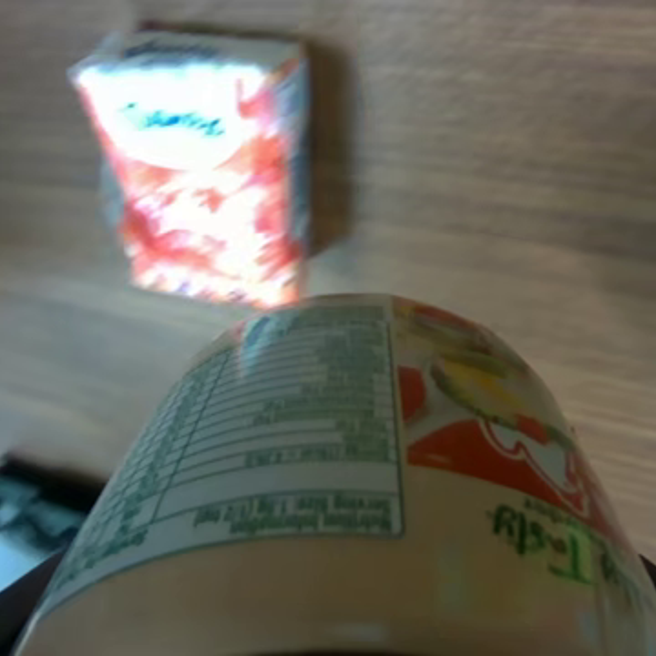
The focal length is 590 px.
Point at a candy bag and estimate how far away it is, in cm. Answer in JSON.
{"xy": [194, 97], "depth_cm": 13.6}
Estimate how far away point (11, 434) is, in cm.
39.6
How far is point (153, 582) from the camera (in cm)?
5.4
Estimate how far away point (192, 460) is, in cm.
6.6
